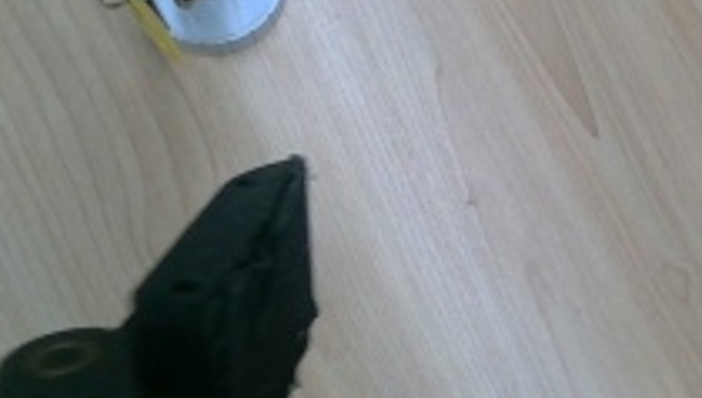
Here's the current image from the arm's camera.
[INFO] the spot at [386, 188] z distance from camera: 29.7 cm.
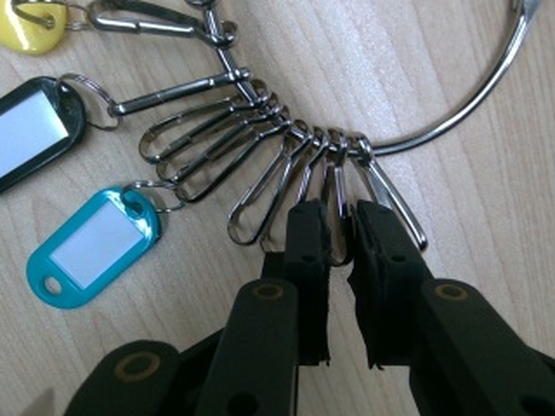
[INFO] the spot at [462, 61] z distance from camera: 10.0 cm.
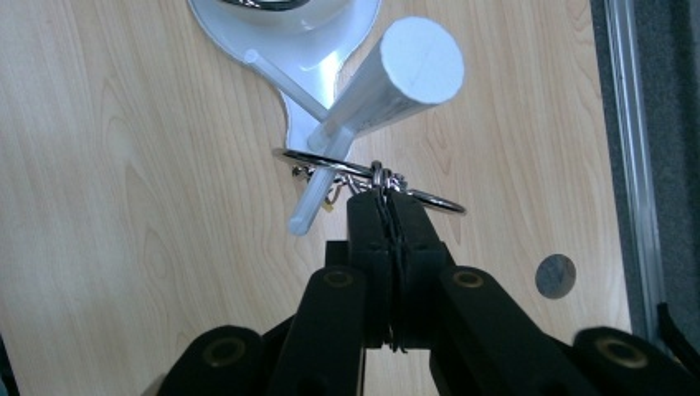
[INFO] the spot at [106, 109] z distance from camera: 29.7 cm.
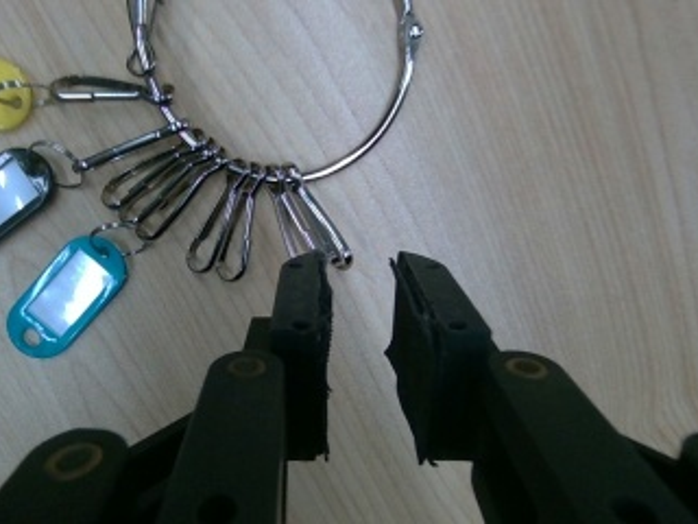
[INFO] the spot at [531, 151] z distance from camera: 16.6 cm.
